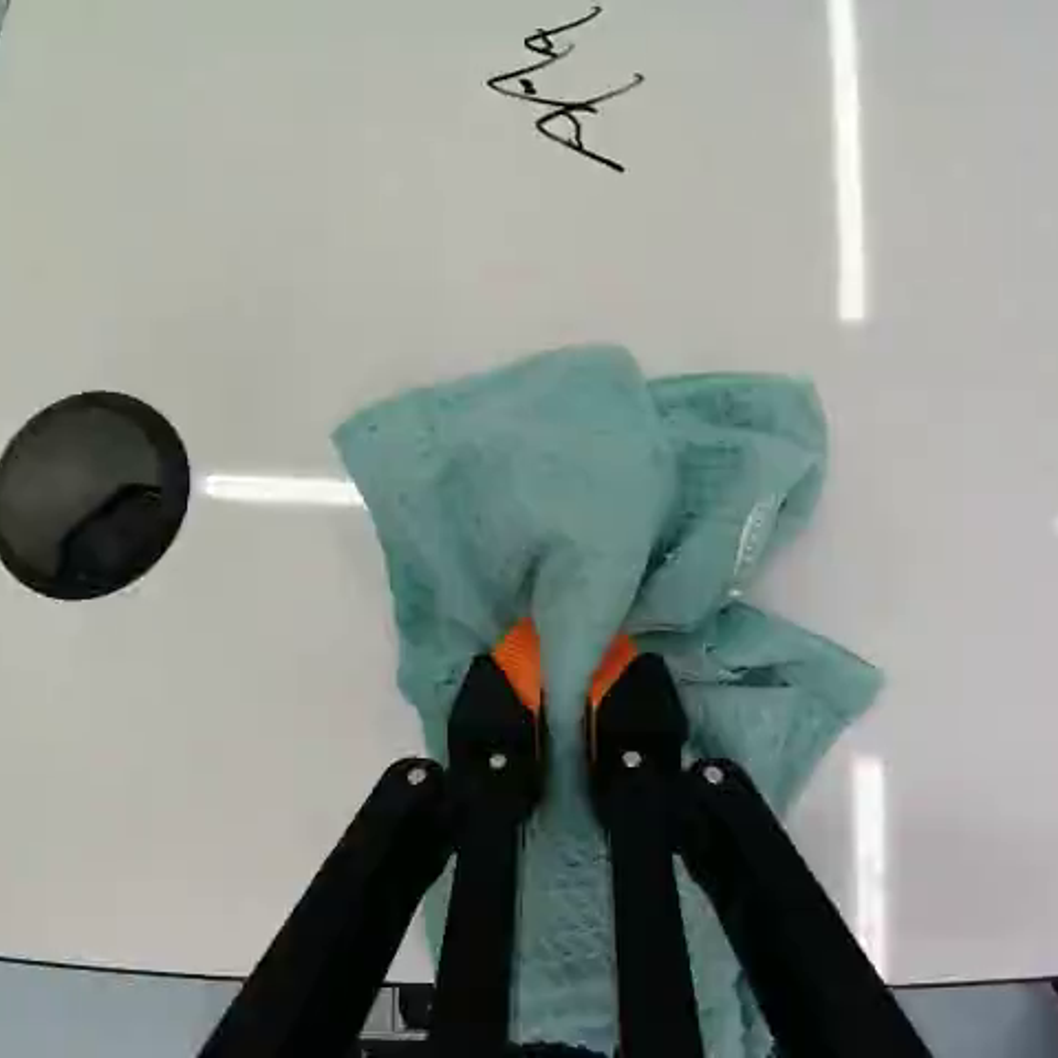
will need to grip the disc located at (x=87, y=499), how wide is it
Give it in millimetres. Digits only.
Answer: 90
How far away does the disc located at (x=87, y=499) sit from the point where this was shot, in millimetres? Digits only.
Answer: 221
